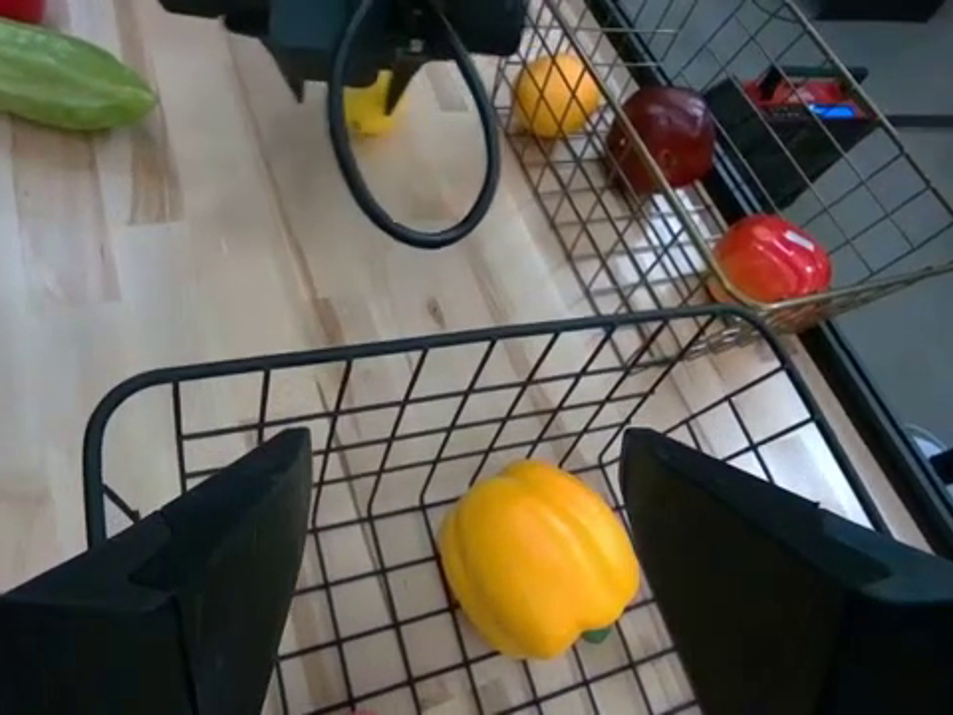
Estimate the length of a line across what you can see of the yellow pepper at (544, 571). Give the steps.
Physical size: about 7.4 cm
Endpoints: (489, 476), (581, 634)
Size in pixels = sqrt((581 - 489)^2 + (634 - 476)^2) = 183 px
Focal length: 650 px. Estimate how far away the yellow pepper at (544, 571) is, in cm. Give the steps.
Depth = focal length * physical size / size in pixels = 650 * 7.4 / 183 = 26.3 cm
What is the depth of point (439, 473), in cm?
34.6
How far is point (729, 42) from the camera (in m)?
2.40
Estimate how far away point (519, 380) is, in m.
0.39
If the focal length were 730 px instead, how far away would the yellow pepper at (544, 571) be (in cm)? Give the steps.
Depth = focal length * physical size / size in pixels = 730 * 7.4 / 183 = 29.5 cm
